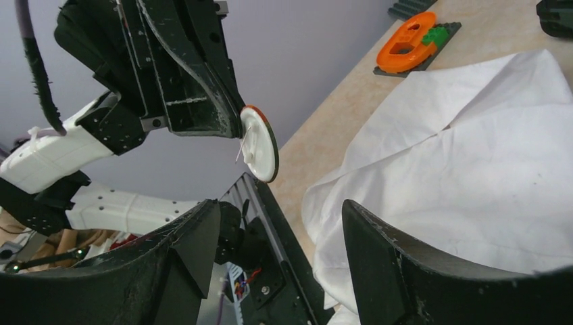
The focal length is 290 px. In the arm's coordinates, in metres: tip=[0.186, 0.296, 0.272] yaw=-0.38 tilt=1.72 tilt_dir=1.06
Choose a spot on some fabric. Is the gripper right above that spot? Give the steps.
Fabric: pixel (456, 168)
Where the gripper would land: below the image
Gap right in the image ~ 0.085 m
Gap up in the image ~ 0.181 m
Image right, in the arm's axes = (cos(yaw), sin(yaw)) = (cos(-0.38), sin(-0.38)) = (0.929, -0.371)
Image up, in the arm's axes = (-sin(yaw), cos(yaw)) = (0.371, 0.929)
Move = gap right * image right + gap up * image up = 0.085 * (0.929, -0.371) + 0.181 * (0.371, 0.929) = (0.146, 0.137) m
New position = tip + move = (0.186, 0.296) + (0.146, 0.137) = (0.332, 0.433) m
Length of the move = sqrt(0.146**2 + 0.137**2) = 0.200 m
Lined up (within 0.02 m)? 0.200 >= 0.02, so no
